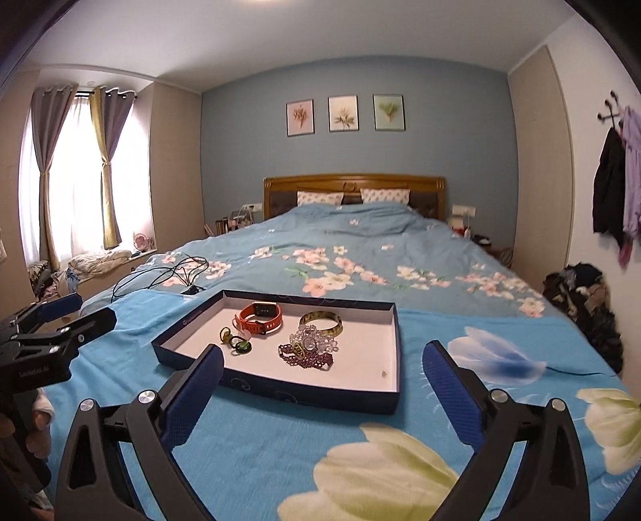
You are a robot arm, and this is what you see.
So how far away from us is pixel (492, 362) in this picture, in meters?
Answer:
About 0.245 meters.
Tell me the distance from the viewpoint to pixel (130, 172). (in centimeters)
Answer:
It's roughly 186.1 centimeters from the lens.
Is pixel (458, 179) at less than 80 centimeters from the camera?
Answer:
no
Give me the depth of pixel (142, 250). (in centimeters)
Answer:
Looks like 210.4 centimeters.
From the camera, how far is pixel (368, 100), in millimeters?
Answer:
I'd say 1943 millimeters.
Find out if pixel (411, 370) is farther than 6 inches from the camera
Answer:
yes
